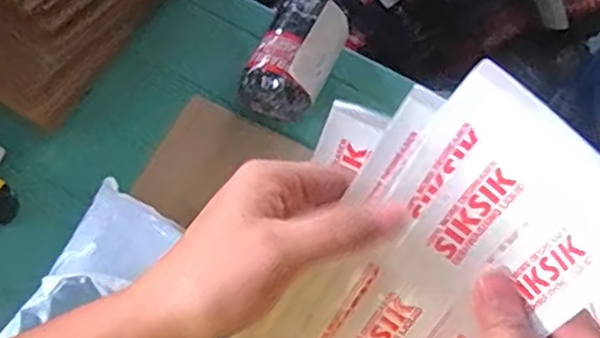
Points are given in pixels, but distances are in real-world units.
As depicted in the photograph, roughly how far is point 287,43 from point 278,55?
0.016 metres

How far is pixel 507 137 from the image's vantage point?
0.296 meters

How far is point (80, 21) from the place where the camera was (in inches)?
24.94

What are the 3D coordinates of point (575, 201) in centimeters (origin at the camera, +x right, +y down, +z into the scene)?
(11.8, 1.4, 28.6)

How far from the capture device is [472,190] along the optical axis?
1.014ft

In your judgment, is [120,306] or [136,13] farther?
[136,13]

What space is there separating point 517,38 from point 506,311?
0.779 meters

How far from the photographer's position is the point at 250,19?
2.382 feet

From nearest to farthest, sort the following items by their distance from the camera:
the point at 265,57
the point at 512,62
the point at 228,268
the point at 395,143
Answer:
the point at 228,268, the point at 395,143, the point at 265,57, the point at 512,62

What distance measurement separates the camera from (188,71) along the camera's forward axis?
2.344 feet

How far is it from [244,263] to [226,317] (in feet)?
0.078

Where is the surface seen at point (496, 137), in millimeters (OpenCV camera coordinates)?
(88, -14, 298)

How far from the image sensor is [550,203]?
294 millimetres

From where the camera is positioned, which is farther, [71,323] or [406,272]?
[406,272]

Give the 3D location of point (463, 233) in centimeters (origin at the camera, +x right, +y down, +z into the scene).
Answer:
(7.7, 3.1, 31.6)

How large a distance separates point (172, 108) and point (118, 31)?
9.8cm

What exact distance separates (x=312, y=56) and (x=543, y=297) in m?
0.413

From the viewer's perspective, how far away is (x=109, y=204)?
2.094ft

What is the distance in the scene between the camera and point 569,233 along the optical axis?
0.951 feet

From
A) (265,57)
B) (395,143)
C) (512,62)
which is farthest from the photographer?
(512,62)

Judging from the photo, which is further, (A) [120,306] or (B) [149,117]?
(B) [149,117]

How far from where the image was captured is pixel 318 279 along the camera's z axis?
1.045ft

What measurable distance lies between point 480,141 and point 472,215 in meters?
0.036
